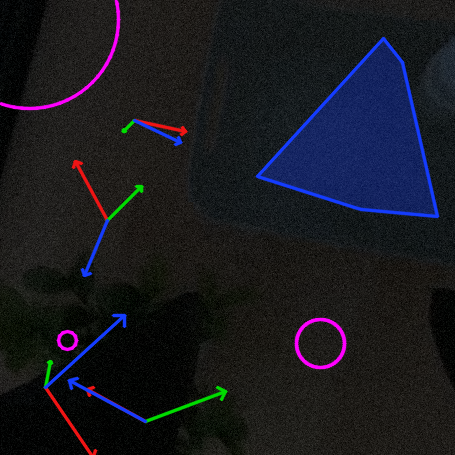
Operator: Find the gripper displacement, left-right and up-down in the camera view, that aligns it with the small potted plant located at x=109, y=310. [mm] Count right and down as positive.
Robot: [-91, +49]
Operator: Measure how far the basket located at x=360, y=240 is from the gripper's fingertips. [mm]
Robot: 194
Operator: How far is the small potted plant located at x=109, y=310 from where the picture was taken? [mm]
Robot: 200
